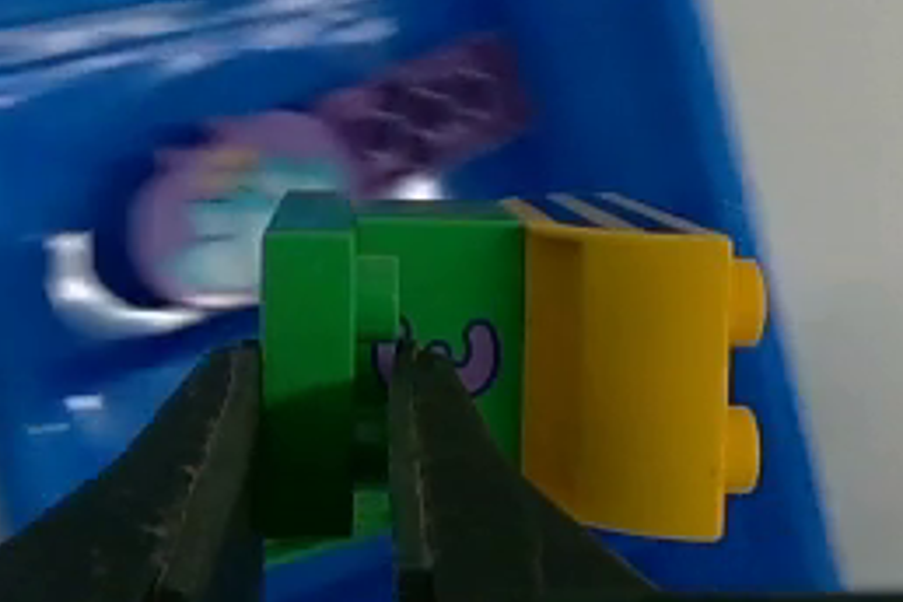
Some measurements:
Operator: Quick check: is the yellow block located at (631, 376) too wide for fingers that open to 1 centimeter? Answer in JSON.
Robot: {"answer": true}
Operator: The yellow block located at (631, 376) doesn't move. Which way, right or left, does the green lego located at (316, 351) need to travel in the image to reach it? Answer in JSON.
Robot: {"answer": "right"}
